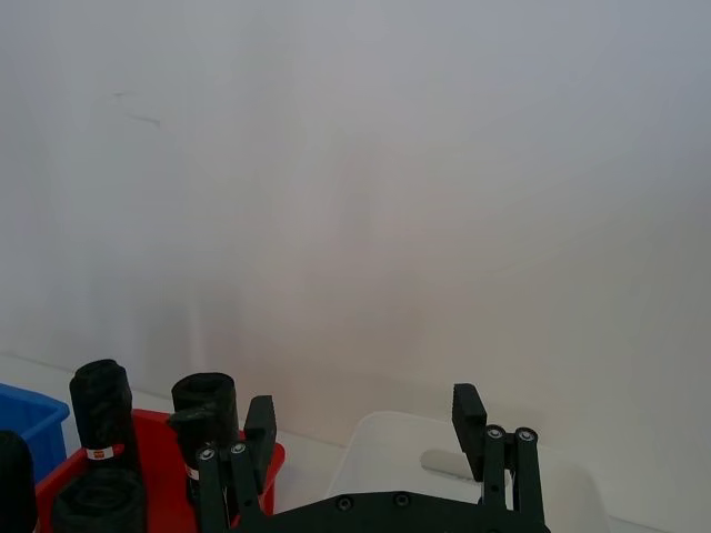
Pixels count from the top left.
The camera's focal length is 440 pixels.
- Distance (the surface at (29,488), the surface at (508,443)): 30 cm
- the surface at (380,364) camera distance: 47 cm
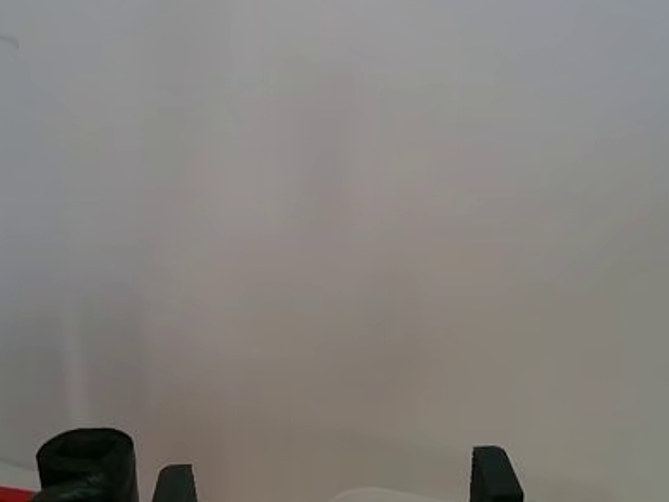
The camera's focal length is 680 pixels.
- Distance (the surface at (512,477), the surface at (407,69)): 28 cm
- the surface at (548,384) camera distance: 42 cm
